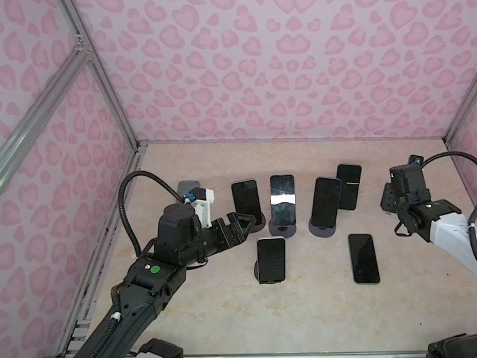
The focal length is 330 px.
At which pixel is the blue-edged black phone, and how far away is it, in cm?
(327, 194), 92.0 cm
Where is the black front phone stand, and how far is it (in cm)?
(260, 282), 86.1 cm
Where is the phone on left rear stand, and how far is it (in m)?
(246, 195), 0.913 m
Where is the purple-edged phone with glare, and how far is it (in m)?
(283, 198), 0.941 m
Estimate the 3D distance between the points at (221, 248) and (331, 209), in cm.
36.5
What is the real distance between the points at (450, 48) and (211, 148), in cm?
84.4
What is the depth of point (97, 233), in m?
1.031
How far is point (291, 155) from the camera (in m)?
1.193
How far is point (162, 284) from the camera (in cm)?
53.6
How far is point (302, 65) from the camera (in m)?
1.035
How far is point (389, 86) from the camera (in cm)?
109.6
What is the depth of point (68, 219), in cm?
89.6
